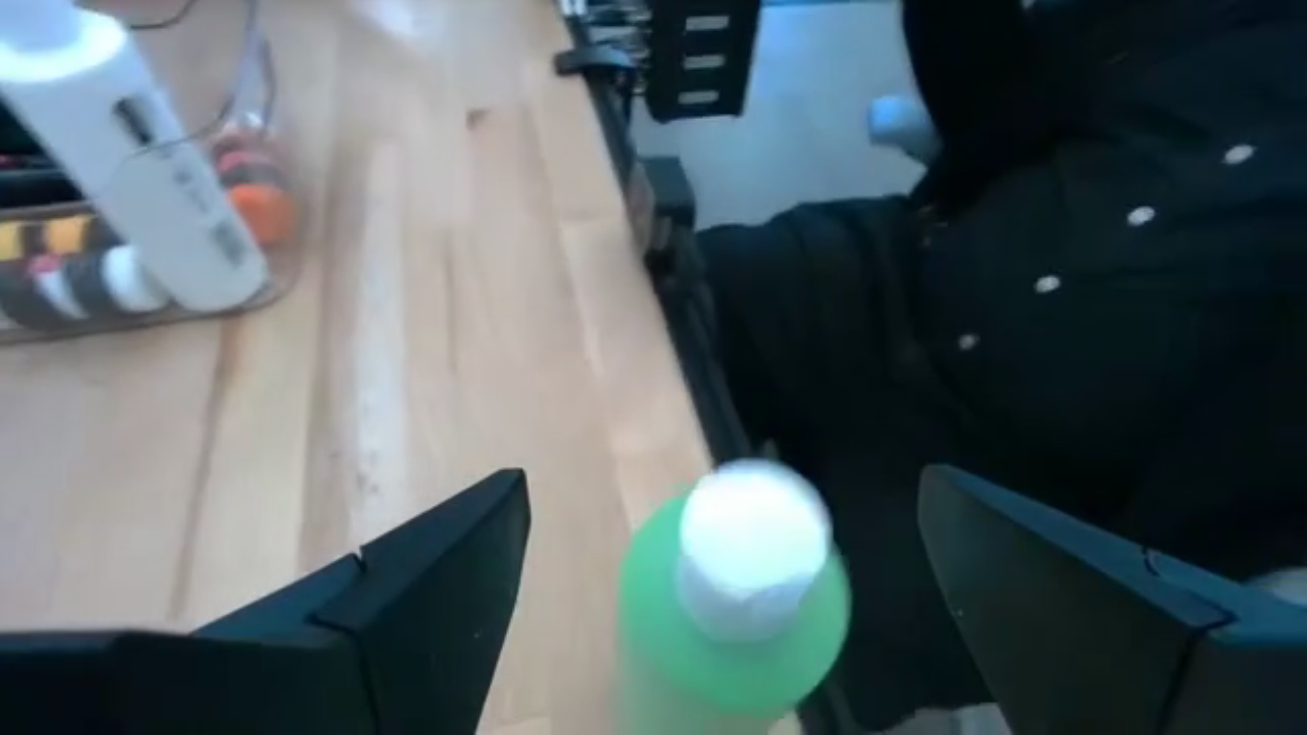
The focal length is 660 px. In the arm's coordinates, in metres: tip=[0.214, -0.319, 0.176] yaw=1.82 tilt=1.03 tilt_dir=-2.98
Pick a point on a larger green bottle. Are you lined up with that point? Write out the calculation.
Larger green bottle: pixel (732, 570)
Spot straight below the gripper: (684, 573)
Error right in the picture ~ 0.009 m
Error up in the picture ~ 0.001 m
Picture right, in the arm's axes = (cos(yaw), sin(yaw)) = (cos(1.82), sin(1.82)) = (-0.247, 0.969)
Picture up, in the arm's axes = (-sin(yaw), cos(yaw)) = (-0.969, -0.247)
Move = error right * picture right + error up * picture up = 0.009 * (-0.247, 0.969) + 0.001 * (-0.969, -0.247) = (-0.003, 0.008) m
Goal = tip + move = (0.214, -0.319) + (-0.003, 0.008) = (0.211, -0.311) m
Length of the move = sqrt((-0.003)**2 + 0.008**2) = 0.009 m
Lined up (within 0.02 m)? 0.009 < 0.02, so yes
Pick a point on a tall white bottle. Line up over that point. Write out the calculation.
Tall white bottle: pixel (84, 94)
Spot straight below the gripper: (684, 573)
Error right in the picture ~ -0.221 m
Error up in the picture ~ 0.184 m
Picture right, in the arm's axes = (cos(yaw), sin(yaw)) = (cos(1.82), sin(1.82)) = (-0.247, 0.969)
Picture up, in the arm's axes = (-sin(yaw), cos(yaw)) = (-0.969, -0.247)
Move = error right * picture right + error up * picture up = -0.221 * (-0.247, 0.969) + 0.184 * (-0.969, -0.247) = (-0.124, -0.260) m
Goal = tip + move = (0.214, -0.319) + (-0.124, -0.260) = (0.090, -0.579) m
Length of the move = sqrt((-0.124)**2 + (-0.260)**2) = 0.288 m
Lined up to begin with (within 0.02 m)? 0.288 >= 0.02, so no
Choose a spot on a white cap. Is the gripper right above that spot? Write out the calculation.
White cap: pixel (43, 33)
Spot straight below the gripper: (684, 573)
Error right in the picture ~ -0.230 m
Error up in the picture ~ 0.193 m
Picture right, in the arm's axes = (cos(yaw), sin(yaw)) = (cos(1.82), sin(1.82)) = (-0.247, 0.969)
Picture up, in the arm's axes = (-sin(yaw), cos(yaw)) = (-0.969, -0.247)
Move = error right * picture right + error up * picture up = -0.230 * (-0.247, 0.969) + 0.193 * (-0.969, -0.247) = (-0.130, -0.271) m
Goal = tip + move = (0.214, -0.319) + (-0.130, -0.271) = (0.084, -0.590) m
Length of the move = sqrt((-0.130)**2 + (-0.271)**2) = 0.301 m
Lined up (within 0.02 m)? 0.301 >= 0.02, so no
